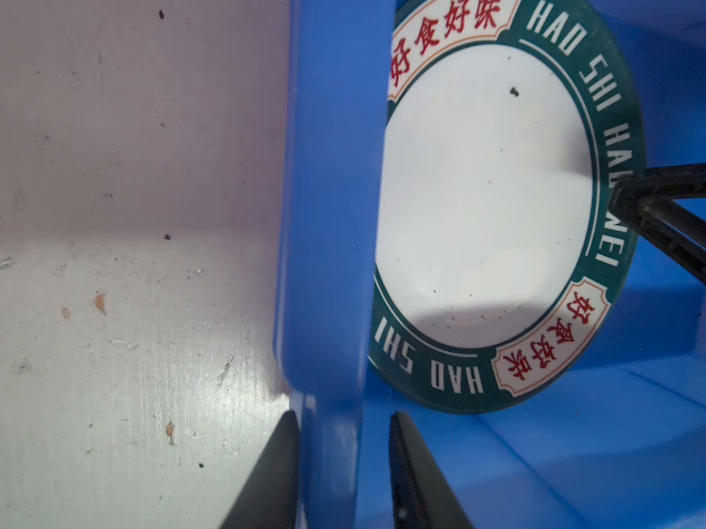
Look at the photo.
**Suppose the blue bin @ (693, 419) gets nudged to the left in the picture; would it end up more centred?**
Yes

**Left or right: which direction should I push the teal-rimmed lettered plate @ (503, 257) to close its gap with the photo's centre line?**
Left

